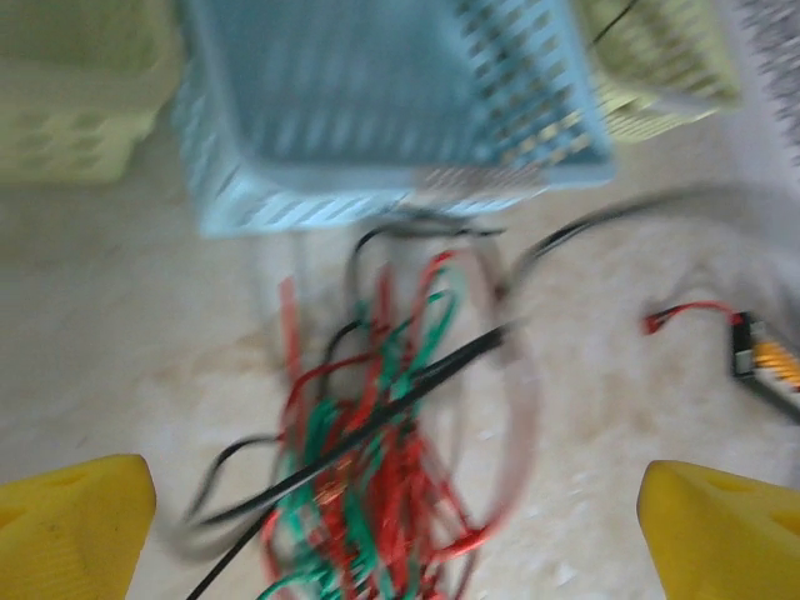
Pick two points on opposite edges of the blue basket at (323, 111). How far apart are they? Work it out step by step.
Physical size ~ 21.2 cm
Edges: (174, 117), (599, 117)
Apparent size = 599 - 174 = 425 px
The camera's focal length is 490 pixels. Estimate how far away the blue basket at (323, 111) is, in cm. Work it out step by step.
Depth = focal length * physical size / apparent size = 490 * 21.2 / 425 = 24.4 cm
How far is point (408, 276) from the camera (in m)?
0.274
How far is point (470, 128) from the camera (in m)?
0.324
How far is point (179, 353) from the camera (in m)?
0.202
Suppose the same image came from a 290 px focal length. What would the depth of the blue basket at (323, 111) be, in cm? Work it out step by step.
Depth = focal length * physical size / apparent size = 290 * 21.2 / 425 = 14.5 cm
